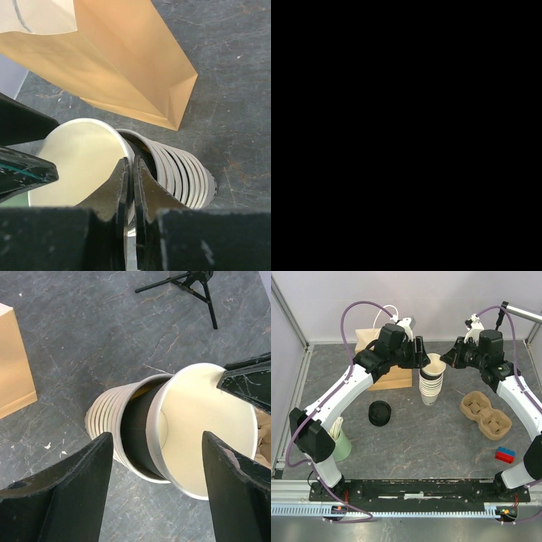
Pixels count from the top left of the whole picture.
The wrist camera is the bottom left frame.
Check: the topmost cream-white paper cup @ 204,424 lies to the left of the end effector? no
